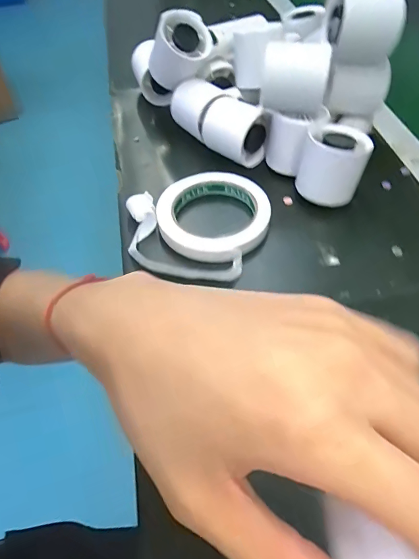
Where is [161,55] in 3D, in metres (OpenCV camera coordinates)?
(-0.052, -0.245, 0.432)

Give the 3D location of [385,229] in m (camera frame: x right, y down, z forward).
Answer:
(0.165, -0.047, 0.371)

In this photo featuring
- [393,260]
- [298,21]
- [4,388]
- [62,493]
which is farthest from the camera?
[298,21]

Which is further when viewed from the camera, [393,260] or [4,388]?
[4,388]

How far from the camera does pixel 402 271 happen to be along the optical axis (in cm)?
33.5

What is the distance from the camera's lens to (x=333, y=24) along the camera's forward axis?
36.5 centimetres

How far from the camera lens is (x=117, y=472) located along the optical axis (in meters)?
0.464

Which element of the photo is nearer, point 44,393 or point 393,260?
point 393,260

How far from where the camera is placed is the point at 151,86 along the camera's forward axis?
47.9 centimetres

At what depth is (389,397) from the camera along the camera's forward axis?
113 mm

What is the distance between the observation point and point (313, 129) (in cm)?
36.7

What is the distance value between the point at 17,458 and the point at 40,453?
0.075 ft

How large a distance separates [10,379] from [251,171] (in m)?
0.328

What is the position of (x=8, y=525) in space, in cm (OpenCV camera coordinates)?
(-22.2, 27.1, 43.4)

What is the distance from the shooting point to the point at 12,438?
416 mm

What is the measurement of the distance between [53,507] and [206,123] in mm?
457

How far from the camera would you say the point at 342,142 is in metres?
0.353

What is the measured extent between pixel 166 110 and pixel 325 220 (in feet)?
0.818

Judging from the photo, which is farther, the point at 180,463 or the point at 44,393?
the point at 44,393

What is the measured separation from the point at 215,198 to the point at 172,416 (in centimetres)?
30.6

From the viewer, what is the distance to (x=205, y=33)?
42.3cm

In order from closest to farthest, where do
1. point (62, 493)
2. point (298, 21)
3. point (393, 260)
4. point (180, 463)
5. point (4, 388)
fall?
point (180, 463), point (393, 260), point (4, 388), point (62, 493), point (298, 21)

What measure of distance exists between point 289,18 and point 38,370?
53.7 centimetres
